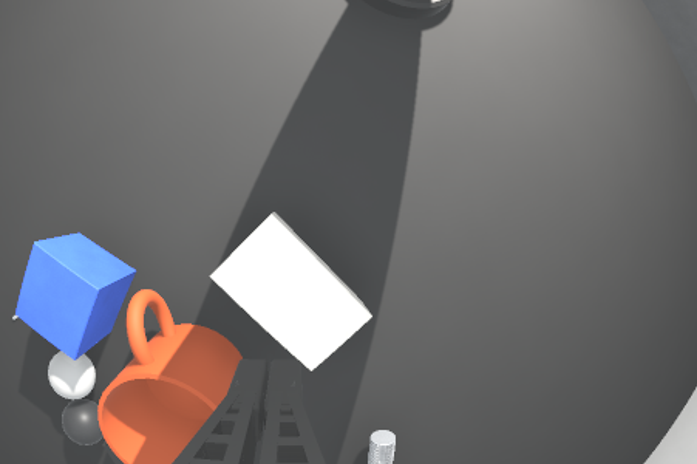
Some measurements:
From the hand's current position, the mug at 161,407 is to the left.
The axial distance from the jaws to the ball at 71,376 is 8.2 centimeters.
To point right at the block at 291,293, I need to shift 0.6 centimeters to the right and 1.0 centimeters up.
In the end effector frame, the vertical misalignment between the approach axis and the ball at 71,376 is 5.6 centimeters down.
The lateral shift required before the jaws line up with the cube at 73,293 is 12.2 centimeters to the left.
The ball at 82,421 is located 20.4 centimeters from the end effector's fingertips.
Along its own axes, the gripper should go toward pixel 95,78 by 14.2 centimeters to the left and 16.2 centimeters up.
